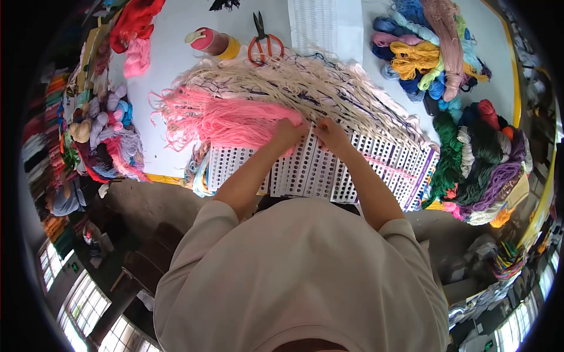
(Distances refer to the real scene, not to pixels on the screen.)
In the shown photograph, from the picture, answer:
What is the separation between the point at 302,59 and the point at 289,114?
177mm

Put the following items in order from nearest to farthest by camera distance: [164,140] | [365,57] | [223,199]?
[223,199] → [365,57] → [164,140]

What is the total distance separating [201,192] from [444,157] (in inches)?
36.96

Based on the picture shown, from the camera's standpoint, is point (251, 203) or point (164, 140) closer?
point (251, 203)

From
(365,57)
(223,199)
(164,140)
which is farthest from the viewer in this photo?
(164,140)

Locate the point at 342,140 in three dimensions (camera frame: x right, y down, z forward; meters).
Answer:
(0.116, -0.104, 0.418)

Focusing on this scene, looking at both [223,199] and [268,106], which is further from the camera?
[268,106]

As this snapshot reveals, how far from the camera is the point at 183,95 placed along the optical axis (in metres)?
0.489

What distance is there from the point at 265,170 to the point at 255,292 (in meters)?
0.283

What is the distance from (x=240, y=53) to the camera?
0.441 m

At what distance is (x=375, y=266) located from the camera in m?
0.204

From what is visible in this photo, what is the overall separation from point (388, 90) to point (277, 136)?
1.252 ft

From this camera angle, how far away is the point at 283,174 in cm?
53.5

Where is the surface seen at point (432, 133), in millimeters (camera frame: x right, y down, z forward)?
(487, -179, 482)

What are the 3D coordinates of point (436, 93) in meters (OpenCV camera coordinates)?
(0.431, -0.274, 0.366)

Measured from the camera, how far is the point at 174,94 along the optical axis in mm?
512

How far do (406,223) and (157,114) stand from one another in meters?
0.926

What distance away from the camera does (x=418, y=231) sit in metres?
1.554

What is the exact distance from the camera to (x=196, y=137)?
0.599 m

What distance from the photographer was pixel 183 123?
1.860ft

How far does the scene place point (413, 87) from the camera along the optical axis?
1.293 ft

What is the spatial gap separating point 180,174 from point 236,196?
51.4 cm

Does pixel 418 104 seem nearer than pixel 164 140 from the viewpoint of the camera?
Yes
